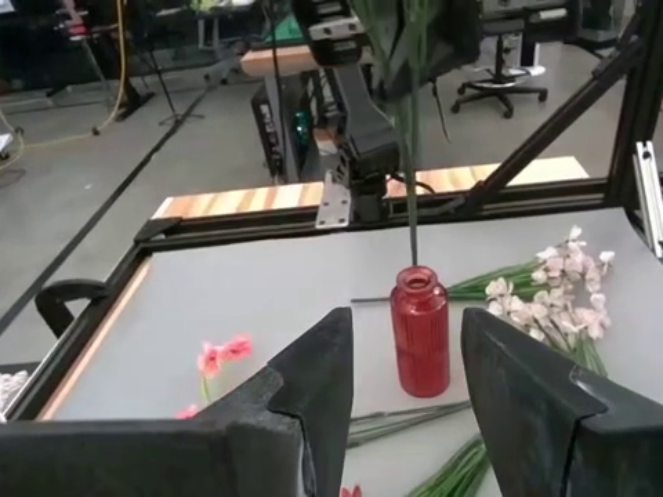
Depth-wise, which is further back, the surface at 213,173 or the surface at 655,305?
the surface at 213,173
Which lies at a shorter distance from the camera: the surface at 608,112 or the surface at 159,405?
the surface at 159,405
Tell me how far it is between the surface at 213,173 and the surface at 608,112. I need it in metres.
~2.700 metres
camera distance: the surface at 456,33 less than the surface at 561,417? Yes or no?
no
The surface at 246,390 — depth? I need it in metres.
~0.068 metres
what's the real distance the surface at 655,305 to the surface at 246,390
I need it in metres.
~0.544 metres
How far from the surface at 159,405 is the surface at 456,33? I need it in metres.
~0.448 metres
